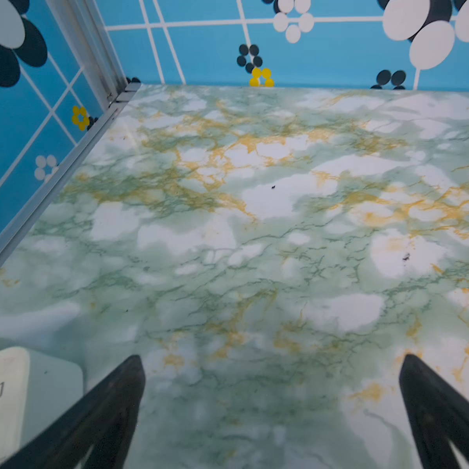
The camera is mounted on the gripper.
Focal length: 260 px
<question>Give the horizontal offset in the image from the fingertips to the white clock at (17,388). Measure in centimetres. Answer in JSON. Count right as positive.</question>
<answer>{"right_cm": -11.7}</answer>
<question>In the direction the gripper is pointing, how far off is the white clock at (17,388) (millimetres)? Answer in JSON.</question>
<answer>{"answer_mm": 16}</answer>
